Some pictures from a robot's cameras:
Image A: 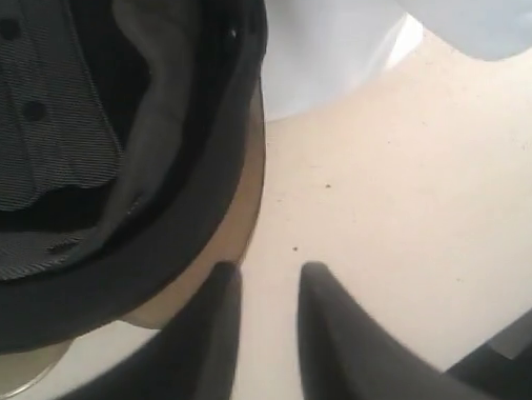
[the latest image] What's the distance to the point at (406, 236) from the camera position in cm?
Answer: Approximately 39.1 centimetres
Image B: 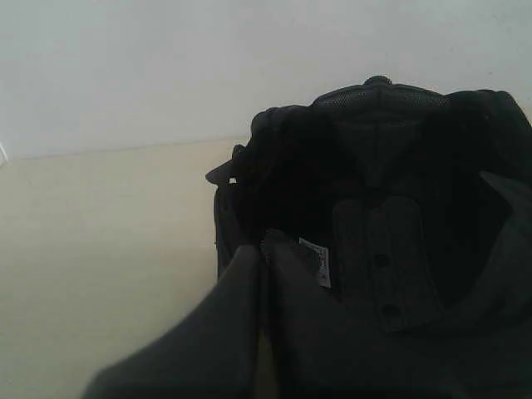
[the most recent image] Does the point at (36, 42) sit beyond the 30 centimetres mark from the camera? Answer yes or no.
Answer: Yes
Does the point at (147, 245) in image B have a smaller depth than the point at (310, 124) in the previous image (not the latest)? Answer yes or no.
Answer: No
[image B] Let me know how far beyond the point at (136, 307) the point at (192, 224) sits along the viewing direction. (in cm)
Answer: Approximately 11.0 centimetres
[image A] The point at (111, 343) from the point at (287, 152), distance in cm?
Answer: Approximately 17.4 centimetres
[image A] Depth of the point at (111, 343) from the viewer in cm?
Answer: Approximately 32.9 centimetres
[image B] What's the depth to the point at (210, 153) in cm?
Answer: Approximately 66.1 centimetres
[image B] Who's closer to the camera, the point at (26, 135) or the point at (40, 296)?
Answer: The point at (40, 296)
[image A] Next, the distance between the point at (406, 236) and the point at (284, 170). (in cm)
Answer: Approximately 10.7 centimetres
